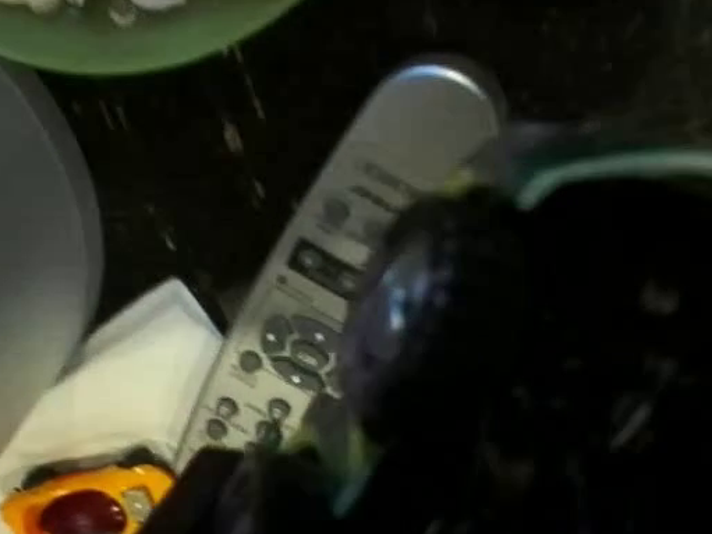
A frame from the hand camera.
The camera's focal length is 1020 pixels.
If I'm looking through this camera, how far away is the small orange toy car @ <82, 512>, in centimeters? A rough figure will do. The depth is 35 cm.
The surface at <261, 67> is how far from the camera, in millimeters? That's 282 mm.
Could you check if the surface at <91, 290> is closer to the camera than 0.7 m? Yep.
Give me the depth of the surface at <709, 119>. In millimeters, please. The surface at <709, 119> sits about 264 mm away.
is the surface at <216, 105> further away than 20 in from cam Nope.
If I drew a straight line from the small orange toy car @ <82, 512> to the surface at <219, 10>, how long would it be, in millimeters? Roughly 183 mm.
